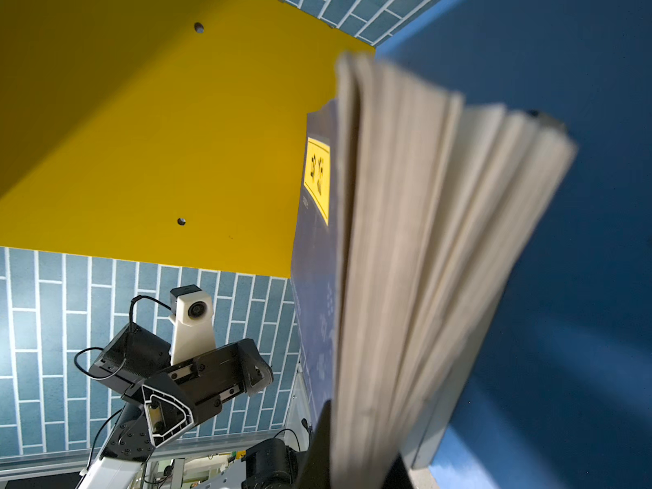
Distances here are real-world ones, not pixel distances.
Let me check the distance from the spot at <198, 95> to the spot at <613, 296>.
around 25.0 cm
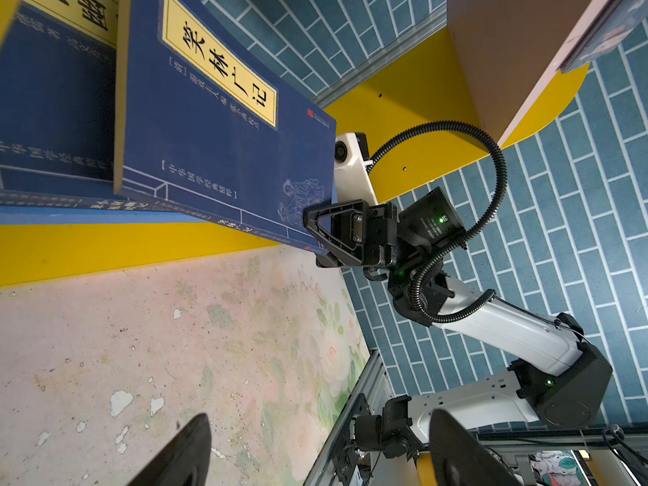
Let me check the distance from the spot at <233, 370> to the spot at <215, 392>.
around 3.8 cm
